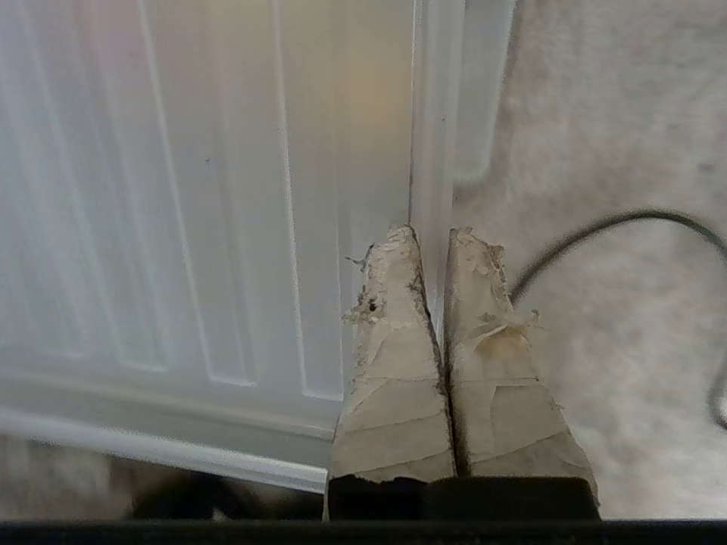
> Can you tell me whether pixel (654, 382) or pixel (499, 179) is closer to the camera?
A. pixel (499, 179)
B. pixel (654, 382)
A
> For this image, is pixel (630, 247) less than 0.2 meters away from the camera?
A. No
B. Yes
A
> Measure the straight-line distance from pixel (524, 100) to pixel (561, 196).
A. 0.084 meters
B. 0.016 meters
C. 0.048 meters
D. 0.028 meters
A
